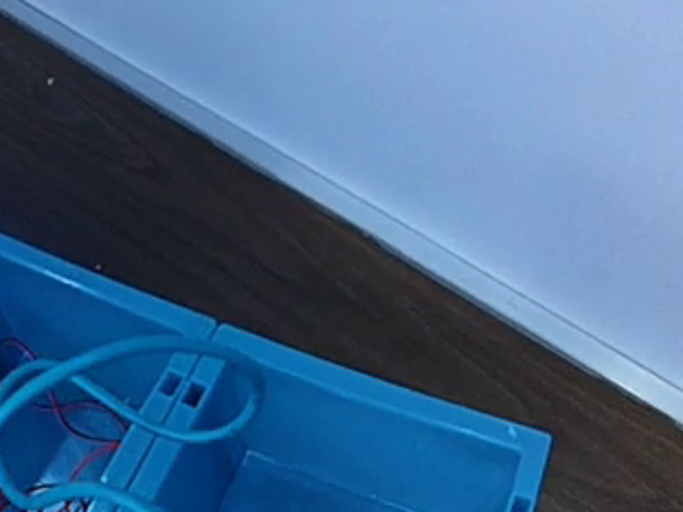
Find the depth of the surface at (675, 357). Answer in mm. Its depth is about 436 mm.
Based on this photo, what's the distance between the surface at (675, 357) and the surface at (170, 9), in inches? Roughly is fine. It's about 17 in.
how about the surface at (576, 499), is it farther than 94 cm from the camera no
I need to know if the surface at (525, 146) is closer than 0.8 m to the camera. yes
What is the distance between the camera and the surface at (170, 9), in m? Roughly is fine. Around 0.54 m.
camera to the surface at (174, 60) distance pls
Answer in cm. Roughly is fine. About 57 cm.
